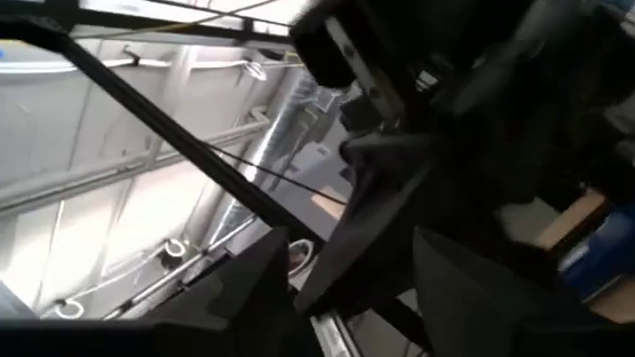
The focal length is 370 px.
Q1. What distance separates the spot at <134, 45> from the camera?
a: 363.7 cm
b: 582.7 cm
c: 227.0 cm
A1. c

Q2. What distance separates the spot at <127, 137> from the camera?
a: 2347.2 cm
b: 278.0 cm
c: 566.1 cm
d: 1152.7 cm
A2. b

Q3. What distance separates the spot at <503, 295> from the camera?
a: 6.4 cm
b: 4.4 cm
A3. a

Q4. What distance separates the spot at <332, 258> from the camera?
a: 26.5 cm
b: 15.0 cm
A4. b

